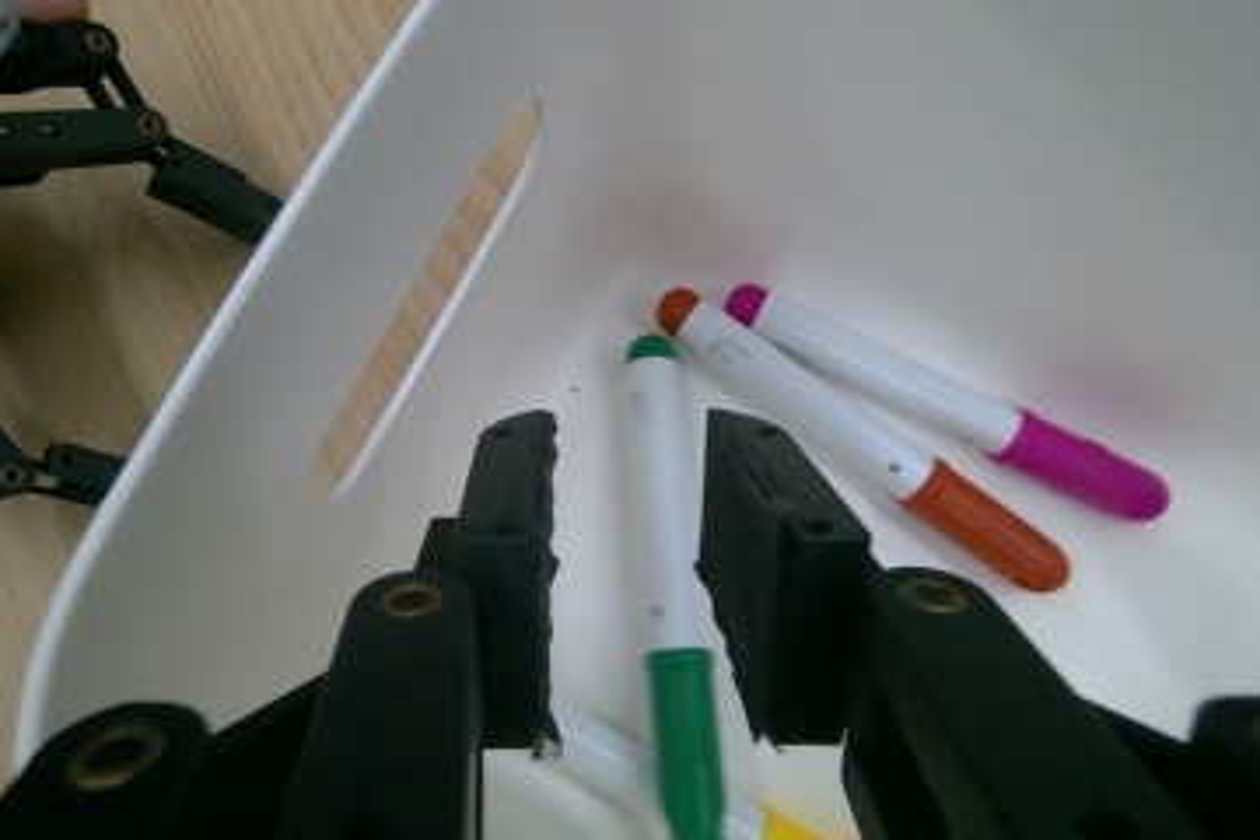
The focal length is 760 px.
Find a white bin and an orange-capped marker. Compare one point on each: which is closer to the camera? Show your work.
White bin: pixel (1002, 173), depth ~ 17.0 cm
Orange-capped marker: pixel (894, 463), depth ~ 23.2 cm
Comparison: 17.0 < 23.2
Closer: white bin
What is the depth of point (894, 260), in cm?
20.8
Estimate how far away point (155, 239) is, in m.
0.248
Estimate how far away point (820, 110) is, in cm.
17.7
